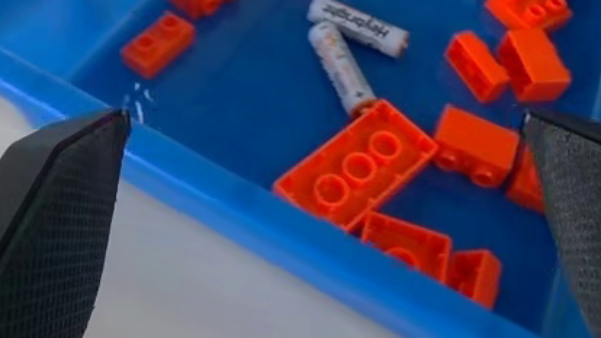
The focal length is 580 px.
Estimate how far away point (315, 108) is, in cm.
23.4
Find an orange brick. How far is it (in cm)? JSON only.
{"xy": [163, 42], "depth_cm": 23.7}
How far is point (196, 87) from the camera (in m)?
0.235
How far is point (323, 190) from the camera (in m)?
0.203
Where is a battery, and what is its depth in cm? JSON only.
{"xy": [359, 25], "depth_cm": 25.0}
